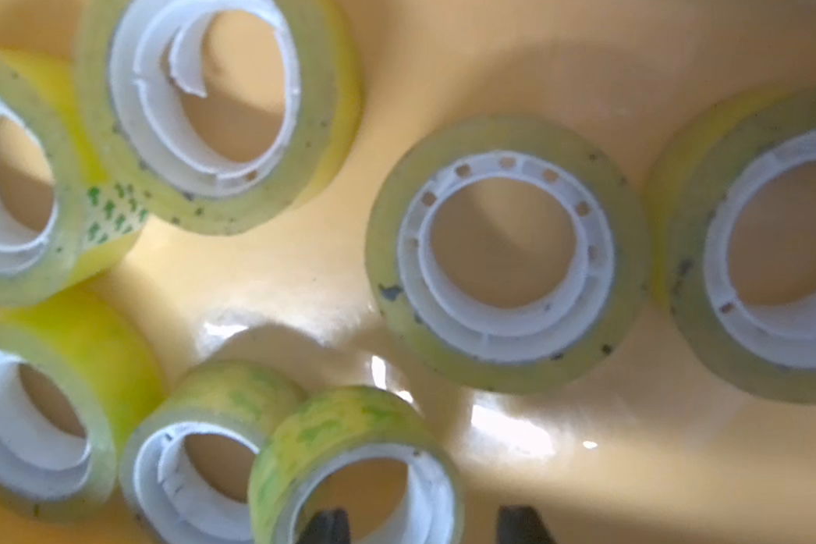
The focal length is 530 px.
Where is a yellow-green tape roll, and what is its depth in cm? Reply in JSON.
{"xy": [44, 470], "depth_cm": 11.7}
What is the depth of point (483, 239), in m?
0.101
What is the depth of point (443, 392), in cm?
11.3
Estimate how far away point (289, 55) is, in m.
0.086
